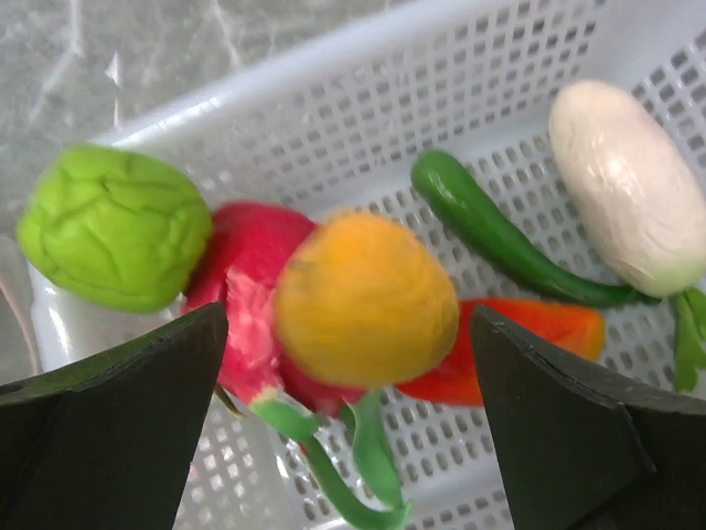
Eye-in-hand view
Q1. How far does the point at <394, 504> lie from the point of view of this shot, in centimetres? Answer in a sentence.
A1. The point at <394, 504> lies at roughly 23.9 cm from the camera.

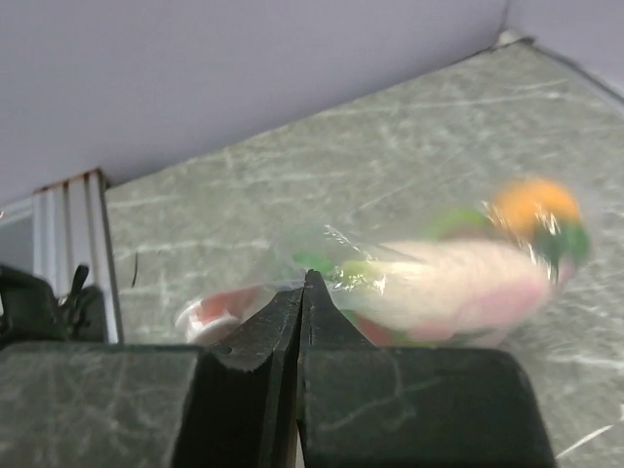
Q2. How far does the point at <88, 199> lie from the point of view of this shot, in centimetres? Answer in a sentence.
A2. The point at <88, 199> lies at roughly 53.4 cm from the camera.

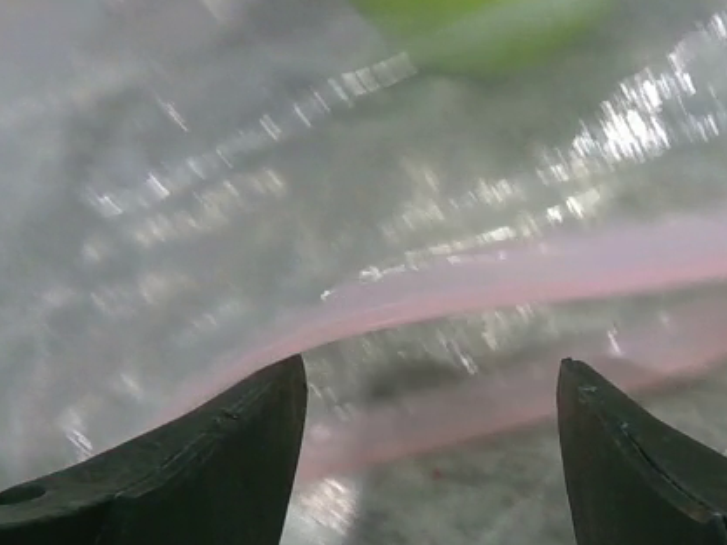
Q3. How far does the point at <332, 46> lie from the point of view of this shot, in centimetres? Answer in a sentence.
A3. The point at <332, 46> lies at roughly 21.0 cm from the camera.

